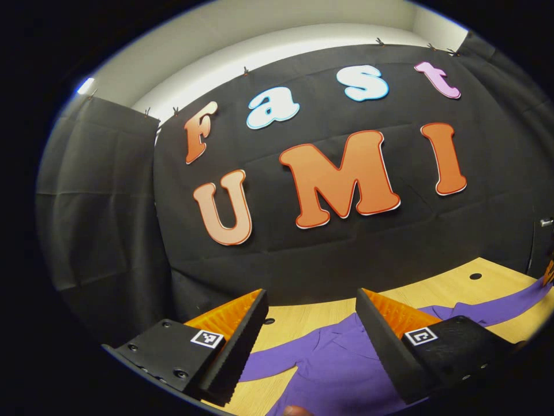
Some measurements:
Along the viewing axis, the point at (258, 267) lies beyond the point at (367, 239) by 18.0 centimetres.
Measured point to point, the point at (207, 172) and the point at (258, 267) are 57.0 centimetres apart.
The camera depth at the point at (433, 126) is 43.6 centimetres.
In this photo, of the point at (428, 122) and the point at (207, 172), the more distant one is the point at (207, 172).
